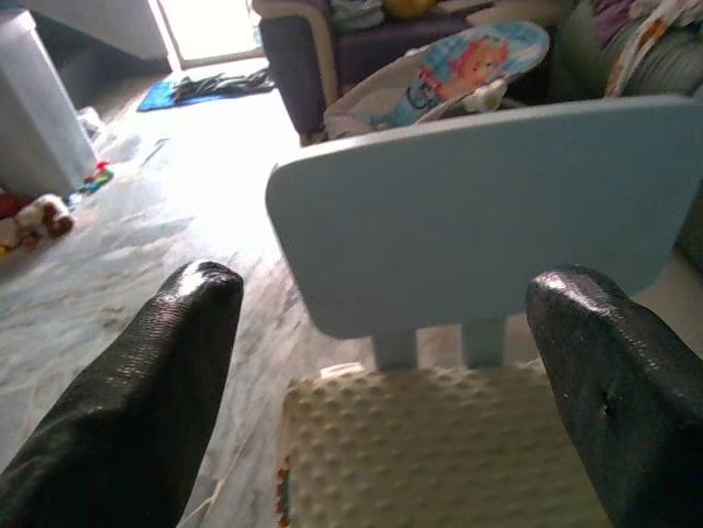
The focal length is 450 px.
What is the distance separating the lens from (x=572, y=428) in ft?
0.271

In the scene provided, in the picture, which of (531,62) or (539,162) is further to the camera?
(531,62)

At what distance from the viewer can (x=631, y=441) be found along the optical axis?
0.213 feet

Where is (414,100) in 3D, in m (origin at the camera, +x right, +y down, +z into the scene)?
(0.177, -0.517, 1.429)

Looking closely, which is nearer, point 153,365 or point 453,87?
point 153,365

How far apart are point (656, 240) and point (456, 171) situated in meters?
0.207

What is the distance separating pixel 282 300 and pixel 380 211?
799 millimetres

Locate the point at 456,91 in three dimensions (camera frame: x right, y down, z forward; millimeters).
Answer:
(295, -518, 1359)

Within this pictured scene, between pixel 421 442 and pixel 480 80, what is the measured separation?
1.189m

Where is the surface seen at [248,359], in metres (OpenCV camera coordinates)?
(-0.249, 0.217, 1.016)

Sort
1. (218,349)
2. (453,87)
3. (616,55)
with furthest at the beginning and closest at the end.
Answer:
(453,87)
(616,55)
(218,349)

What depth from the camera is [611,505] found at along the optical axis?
7.0 cm

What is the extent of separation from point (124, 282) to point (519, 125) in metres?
1.210

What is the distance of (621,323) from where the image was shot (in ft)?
0.234

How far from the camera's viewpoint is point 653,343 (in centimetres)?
6.6

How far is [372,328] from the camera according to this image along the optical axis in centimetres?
44.0

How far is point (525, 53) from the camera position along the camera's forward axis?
126.9 cm

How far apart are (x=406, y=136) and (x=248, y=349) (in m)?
0.802

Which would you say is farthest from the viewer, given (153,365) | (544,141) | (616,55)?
(616,55)

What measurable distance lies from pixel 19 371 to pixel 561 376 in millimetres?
1319

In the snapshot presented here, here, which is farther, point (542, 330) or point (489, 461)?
point (489, 461)

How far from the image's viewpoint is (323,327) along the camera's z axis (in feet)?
1.423

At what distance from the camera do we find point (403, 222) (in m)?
0.380
